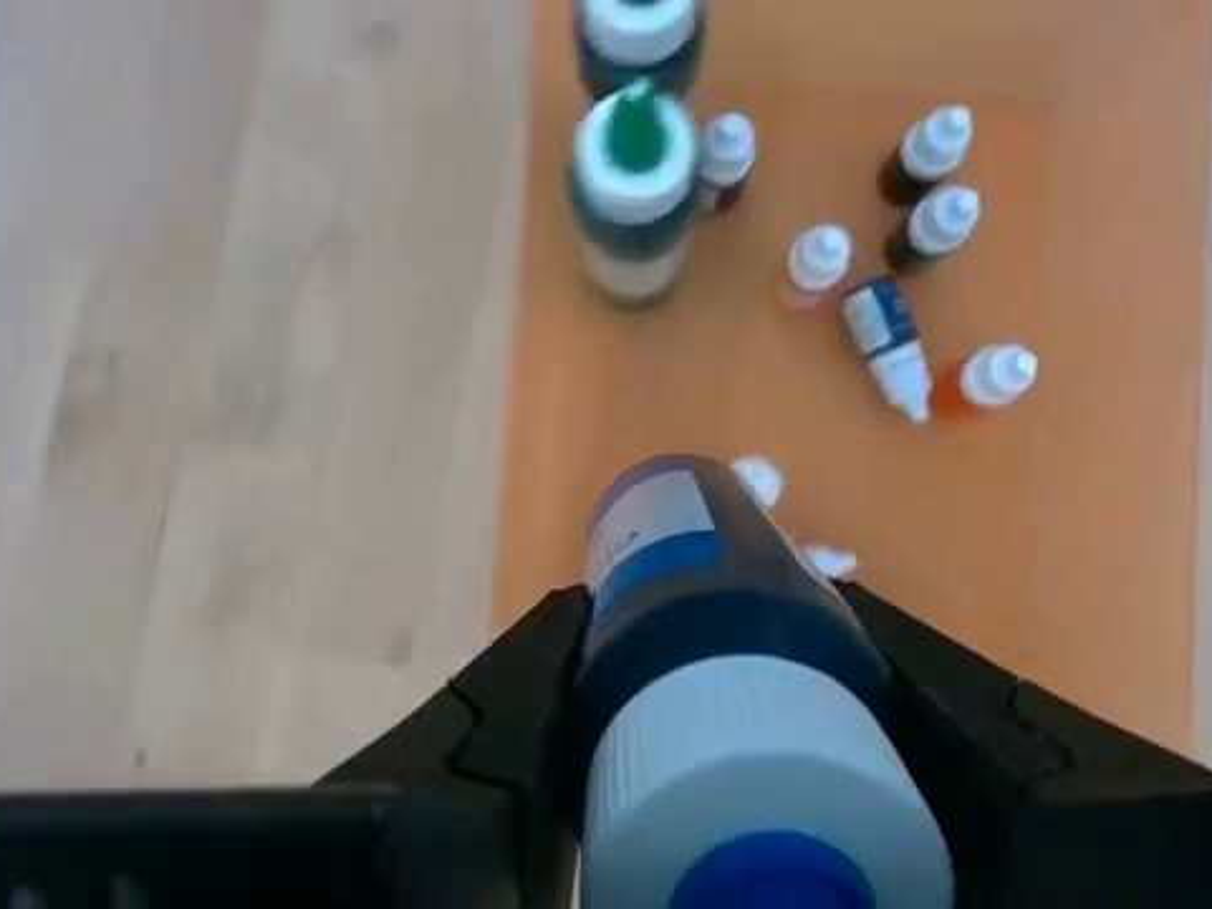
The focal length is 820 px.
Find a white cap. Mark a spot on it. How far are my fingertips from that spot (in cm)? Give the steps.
Where the fingertips would meet: pixel (696, 606), depth ≈ 11.0 cm
White cap: pixel (819, 256), depth ≈ 25.2 cm
Forward = object depth - fingertip depth = 25.2 - 11.0 = 14.2 cm
Right of the fingertips ≈ 5.1 cm
Down from the fingertips ≈ -8.3 cm
Distance = √(forward² + right² + down²) = √(14.2² + 5.1² + (-8.3)²) = 17.2 cm
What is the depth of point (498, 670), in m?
0.08
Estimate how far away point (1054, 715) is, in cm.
6.7
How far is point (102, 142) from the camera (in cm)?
28.7
